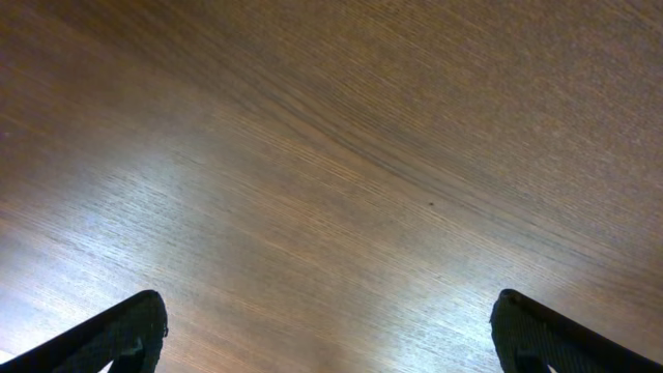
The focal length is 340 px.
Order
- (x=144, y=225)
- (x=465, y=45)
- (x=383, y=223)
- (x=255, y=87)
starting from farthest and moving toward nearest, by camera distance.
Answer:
(x=144, y=225)
(x=383, y=223)
(x=255, y=87)
(x=465, y=45)

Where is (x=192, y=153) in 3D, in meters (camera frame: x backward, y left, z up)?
(-0.277, 0.116, 0.028)

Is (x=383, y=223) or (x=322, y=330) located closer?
(x=383, y=223)

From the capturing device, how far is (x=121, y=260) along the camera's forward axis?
31.9cm

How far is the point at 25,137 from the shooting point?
28.4 centimetres

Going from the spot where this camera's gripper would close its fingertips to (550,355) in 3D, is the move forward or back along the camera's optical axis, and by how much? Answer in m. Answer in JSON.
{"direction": "back", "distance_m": 0.024}

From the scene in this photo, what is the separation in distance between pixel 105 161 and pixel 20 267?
0.16m

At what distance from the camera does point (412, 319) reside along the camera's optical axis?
31.4 cm

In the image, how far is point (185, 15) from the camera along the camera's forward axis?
0.792 feet

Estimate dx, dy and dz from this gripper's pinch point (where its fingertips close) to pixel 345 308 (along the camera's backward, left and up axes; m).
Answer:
(-0.220, -0.013, -0.080)

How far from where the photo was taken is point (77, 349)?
0.207ft

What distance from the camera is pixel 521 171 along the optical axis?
0.26 metres

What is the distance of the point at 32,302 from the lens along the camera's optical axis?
1.139 ft

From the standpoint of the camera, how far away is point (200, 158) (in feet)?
0.91

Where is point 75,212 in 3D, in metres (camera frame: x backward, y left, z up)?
(-0.306, 0.237, -0.023)

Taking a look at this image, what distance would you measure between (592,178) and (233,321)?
0.34 meters

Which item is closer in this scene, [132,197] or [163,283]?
[132,197]

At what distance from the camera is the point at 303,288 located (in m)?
0.31

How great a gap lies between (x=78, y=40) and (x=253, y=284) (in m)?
0.24

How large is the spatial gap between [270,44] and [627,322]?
0.38 m

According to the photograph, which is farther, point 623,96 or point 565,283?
point 565,283

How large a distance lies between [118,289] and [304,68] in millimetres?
282

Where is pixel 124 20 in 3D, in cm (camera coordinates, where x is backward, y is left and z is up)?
(-24.6, 15.4, 12.4)

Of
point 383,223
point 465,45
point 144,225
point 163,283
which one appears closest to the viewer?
point 465,45

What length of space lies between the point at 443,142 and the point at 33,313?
44.6 cm

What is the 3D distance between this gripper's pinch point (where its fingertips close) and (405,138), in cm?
18.7

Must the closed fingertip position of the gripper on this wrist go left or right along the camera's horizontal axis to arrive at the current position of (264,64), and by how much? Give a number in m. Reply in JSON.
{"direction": "left", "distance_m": 0.049}
